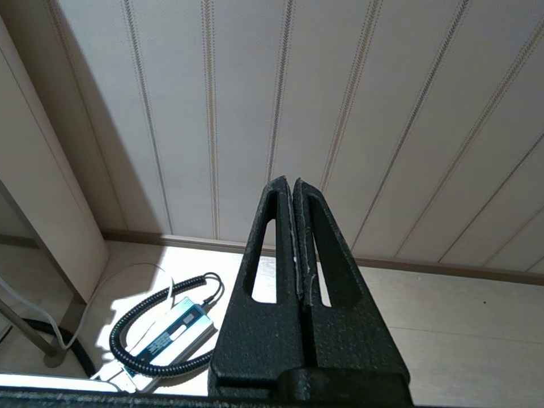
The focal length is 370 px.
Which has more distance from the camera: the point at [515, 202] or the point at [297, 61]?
point at [515, 202]
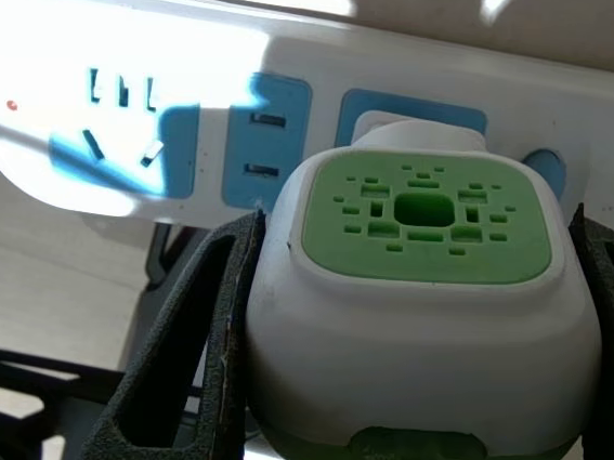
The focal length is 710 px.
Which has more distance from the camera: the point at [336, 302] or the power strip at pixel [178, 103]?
power strip at pixel [178, 103]
